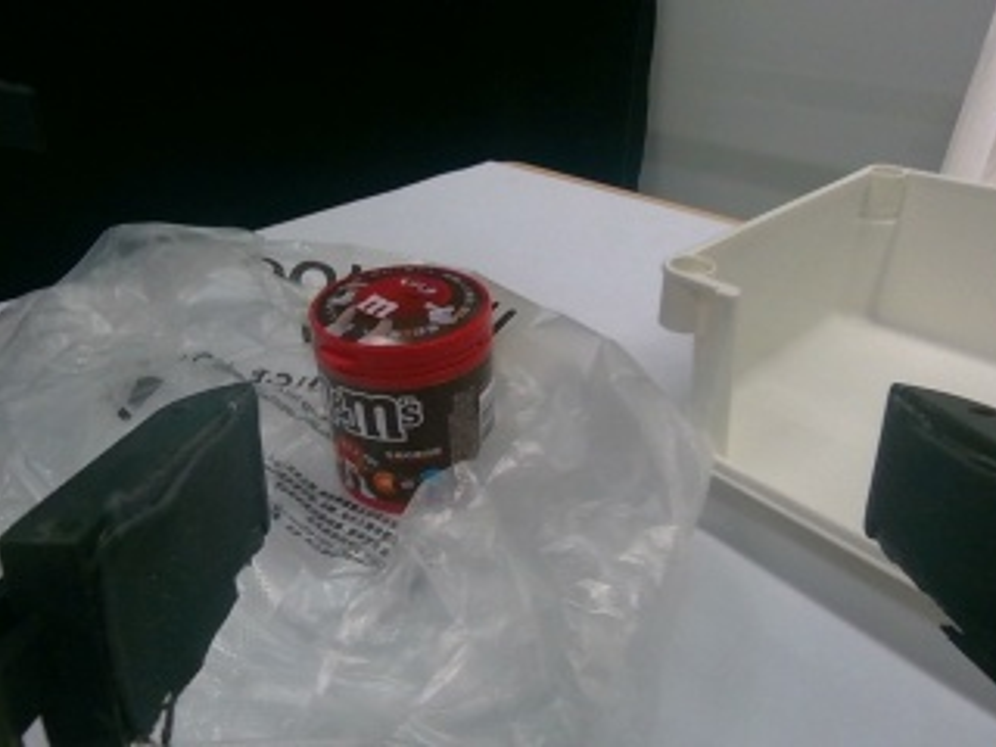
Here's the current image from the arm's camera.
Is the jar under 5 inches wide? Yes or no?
Yes

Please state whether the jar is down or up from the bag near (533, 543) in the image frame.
Up

